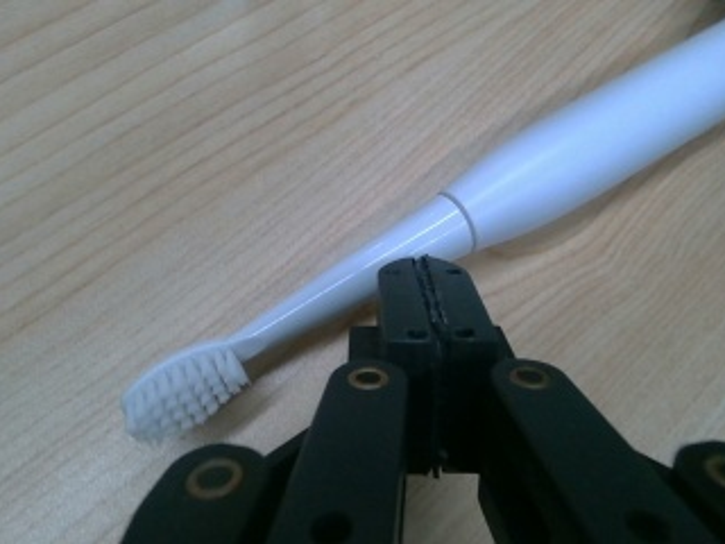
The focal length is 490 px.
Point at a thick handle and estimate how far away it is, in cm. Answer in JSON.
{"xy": [637, 119], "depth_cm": 12.1}
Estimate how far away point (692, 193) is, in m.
0.14
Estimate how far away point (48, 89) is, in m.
0.13
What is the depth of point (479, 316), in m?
0.08
